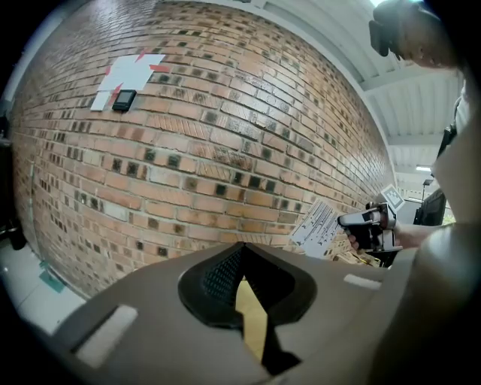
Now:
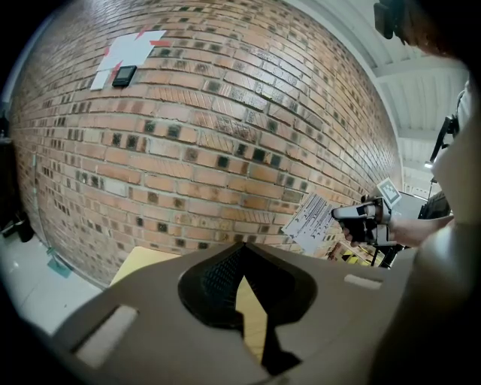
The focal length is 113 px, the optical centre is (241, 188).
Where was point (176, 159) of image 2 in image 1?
[176, 187]
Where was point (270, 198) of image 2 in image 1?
[266, 221]
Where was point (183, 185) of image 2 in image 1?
[182, 212]
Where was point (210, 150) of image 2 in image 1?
[208, 179]
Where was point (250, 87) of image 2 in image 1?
[245, 117]
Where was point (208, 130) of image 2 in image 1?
[206, 160]
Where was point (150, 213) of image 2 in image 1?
[150, 238]
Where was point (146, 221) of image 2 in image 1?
[146, 245]
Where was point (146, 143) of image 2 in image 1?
[146, 171]
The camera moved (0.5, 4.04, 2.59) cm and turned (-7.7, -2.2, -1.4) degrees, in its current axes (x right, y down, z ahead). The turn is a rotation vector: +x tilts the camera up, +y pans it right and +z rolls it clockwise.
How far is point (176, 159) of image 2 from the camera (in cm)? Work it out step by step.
Match in image 1: (176, 187)
Lens distortion: too large to triangulate
Depth ≈ 34.3 cm
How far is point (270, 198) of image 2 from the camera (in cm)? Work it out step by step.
Match in image 1: (266, 221)
Lens distortion: small
Without the rotation = (266, 221) rotated by (7.7, 2.2, 1.4) degrees = (269, 206)
Disparity in y = 206 - 198 = 8 px, too small to triangulate
Depth ≈ 46.8 cm
